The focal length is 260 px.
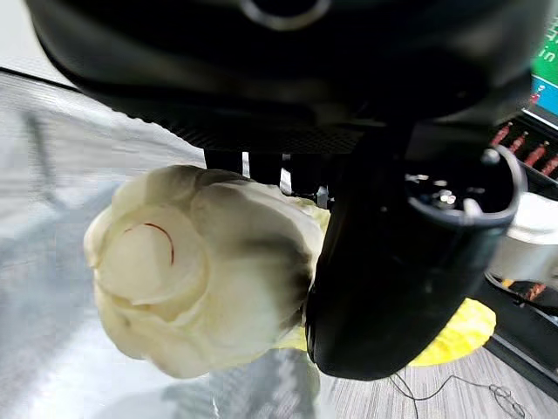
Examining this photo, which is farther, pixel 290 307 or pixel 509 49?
pixel 290 307

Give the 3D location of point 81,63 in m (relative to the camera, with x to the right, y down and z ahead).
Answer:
(-0.042, -0.032, 0.053)

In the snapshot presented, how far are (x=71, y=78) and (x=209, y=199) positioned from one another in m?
0.045

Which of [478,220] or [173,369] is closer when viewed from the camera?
[478,220]

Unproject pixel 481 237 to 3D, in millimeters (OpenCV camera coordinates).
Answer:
(40, 4, 55)

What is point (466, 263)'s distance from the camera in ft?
0.192

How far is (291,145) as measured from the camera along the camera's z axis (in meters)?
0.076

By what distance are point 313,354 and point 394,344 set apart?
0.084ft

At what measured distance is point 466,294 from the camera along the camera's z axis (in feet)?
0.213

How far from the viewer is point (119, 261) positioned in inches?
3.36

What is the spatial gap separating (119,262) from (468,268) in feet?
0.325

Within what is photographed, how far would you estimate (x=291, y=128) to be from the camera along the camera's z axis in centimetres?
6.5

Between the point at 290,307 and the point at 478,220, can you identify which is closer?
the point at 478,220

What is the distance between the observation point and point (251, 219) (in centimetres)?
8.8

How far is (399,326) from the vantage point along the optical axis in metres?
0.069

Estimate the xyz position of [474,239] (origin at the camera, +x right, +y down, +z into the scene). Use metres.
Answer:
(0.038, 0.004, 0.055)

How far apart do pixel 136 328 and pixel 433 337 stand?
0.089 metres

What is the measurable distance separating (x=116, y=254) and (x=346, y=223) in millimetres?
75

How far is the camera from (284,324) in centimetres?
8.6

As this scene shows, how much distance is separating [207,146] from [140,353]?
70 millimetres

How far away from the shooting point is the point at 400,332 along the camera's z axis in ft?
0.228
